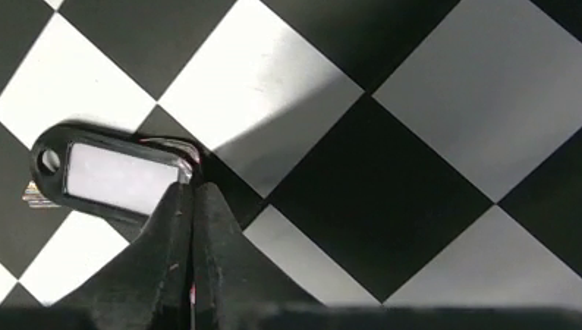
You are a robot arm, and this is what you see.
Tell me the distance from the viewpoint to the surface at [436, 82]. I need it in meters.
0.142 m
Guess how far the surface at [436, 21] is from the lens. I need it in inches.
5.5 in
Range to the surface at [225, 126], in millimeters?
153 mm
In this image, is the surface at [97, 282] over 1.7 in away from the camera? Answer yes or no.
Yes
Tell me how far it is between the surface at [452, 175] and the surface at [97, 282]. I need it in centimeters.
8.8 cm
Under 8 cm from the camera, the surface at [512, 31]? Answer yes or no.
No
